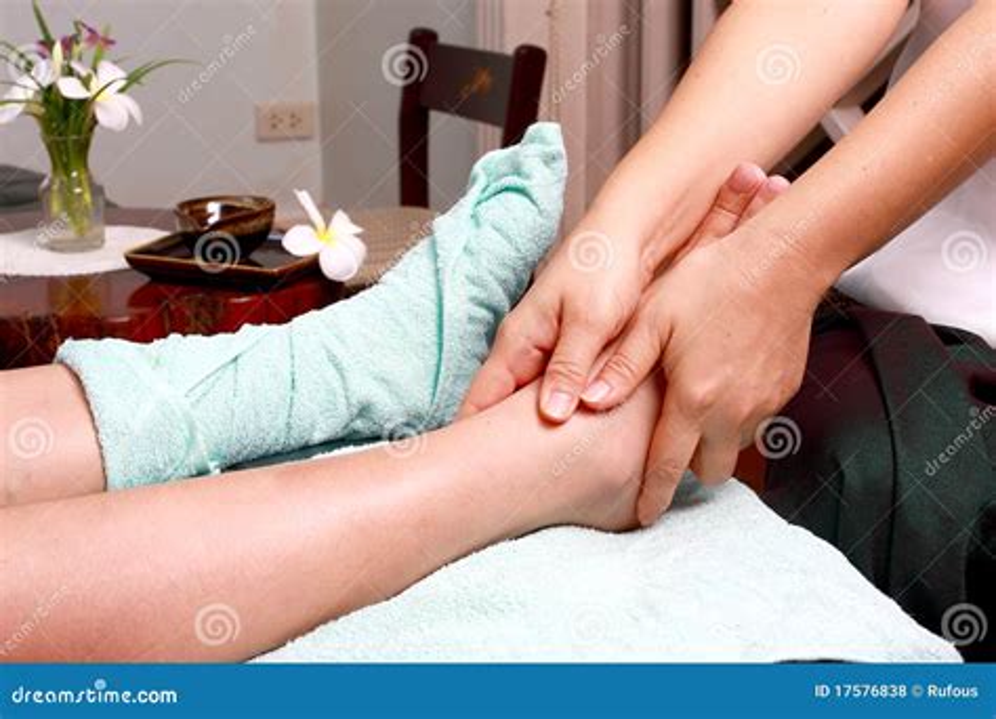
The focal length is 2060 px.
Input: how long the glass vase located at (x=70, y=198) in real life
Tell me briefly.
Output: It comes to about 0.12 m.
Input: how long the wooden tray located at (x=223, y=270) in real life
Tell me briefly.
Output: It comes to about 0.19 m.
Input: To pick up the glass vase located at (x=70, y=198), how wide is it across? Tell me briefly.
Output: About 0.06 m across.
